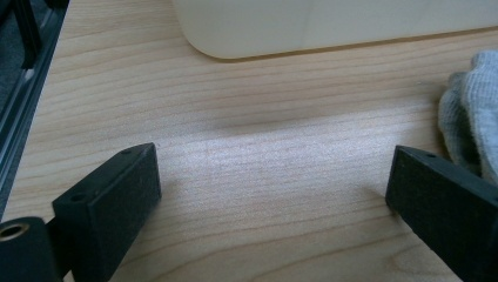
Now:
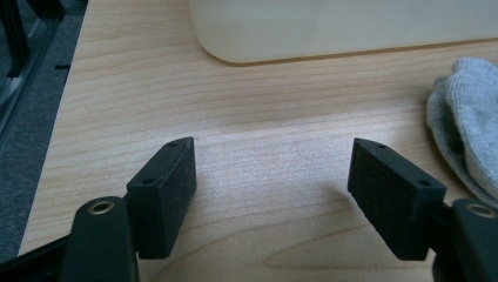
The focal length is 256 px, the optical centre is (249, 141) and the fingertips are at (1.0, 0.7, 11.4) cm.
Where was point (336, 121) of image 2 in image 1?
[334, 124]
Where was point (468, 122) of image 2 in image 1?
[486, 130]
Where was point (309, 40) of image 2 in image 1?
[305, 31]
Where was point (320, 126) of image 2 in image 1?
[315, 130]
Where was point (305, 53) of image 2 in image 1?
[302, 46]
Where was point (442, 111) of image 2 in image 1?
[456, 113]
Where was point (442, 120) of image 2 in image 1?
[455, 124]
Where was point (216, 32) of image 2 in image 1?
[199, 25]
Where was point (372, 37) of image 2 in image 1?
[379, 26]
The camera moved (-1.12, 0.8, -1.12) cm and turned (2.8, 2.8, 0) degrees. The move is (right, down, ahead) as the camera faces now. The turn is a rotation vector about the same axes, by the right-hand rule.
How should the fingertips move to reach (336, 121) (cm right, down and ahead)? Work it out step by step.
Match in image 1: (334, 124)
Lens distortion: small
Corrected for the turn = (334, 124) rotated by (-2.8, -2.8, 0) degrees = (320, 137)
Disparity in x = 320 - 336 = -16 px
Pixels from centre = 320 - 249 = 71 px
Depth = (focal length * move right - pixels from centre * move ahead) / disparity = (256 * (-1.12) - 71 * (-1.12)) / (-16) = (-286.72 - (-79.52)) / (-16) = -207.2 / (-16) = 12.9 cm
Right of the camera = (x - centre x) * depth / focal length = (336 - 249) * 12.9 / 256 = 4.4 cm
Down from the camera = (y - centre y) * depth / focal length = (121 - 141) * 12.9 / 256 = -1.0 cm
Offset = (right, down, depth) - fingertips = (4.4, -1.0, 12.9) - (1.0, 0.7, 11.4) = (3.4, -1.7, 1.5) cm
Would closing now pinch that exact spot? no
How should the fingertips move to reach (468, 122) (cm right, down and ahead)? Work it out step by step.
Match in image 1: (486, 130)
Lens distortion: small
Corrected for the turn = (486, 130) rotated by (-2.8, -2.8, 0) degrees = (464, 143)
Disparity in y = 143 - 122 = 21 px
Pixels from centre = 143 - 141 = 2 px
Depth = (focal length * move down - pixels from centre * move ahead) / disparity = (256 * 0.8 - 2 * (-1.12)) / 21 = (204.8 - (-2.24)) / 21 = 207.04 / 21 = 9.9 cm
Right of the camera = (x - centre x) * depth / focal length = (468 - 249) * 9.9 / 256 = 8.5 cm
Down from the camera = (y - centre y) * depth / focal length = (122 - 141) * 9.9 / 256 = -0.7 cm
Offset = (right, down, depth) - fingertips = (8.5, -0.7, 9.9) - (1.0, 0.7, 11.4) = (7.5, -1.4, -1.5) cm
Would closing now pinch that exact spot? no
